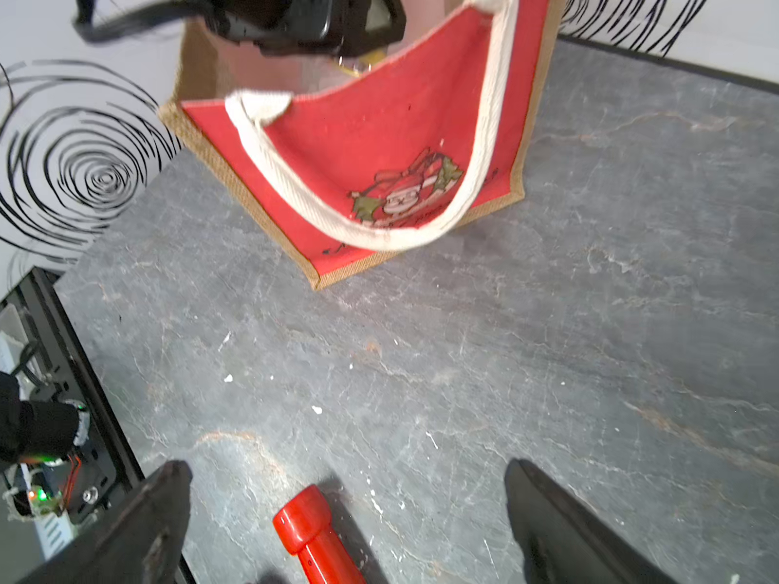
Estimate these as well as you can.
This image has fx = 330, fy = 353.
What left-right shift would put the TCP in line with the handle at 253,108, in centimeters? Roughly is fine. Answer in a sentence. Measured left/right from the fingertips, the handle at 253,108 sits 5 cm to the left.
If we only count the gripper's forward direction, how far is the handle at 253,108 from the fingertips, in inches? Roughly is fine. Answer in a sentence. The handle at 253,108 lies ahead of the gripper tips, along the gripper axis, by 5 in.
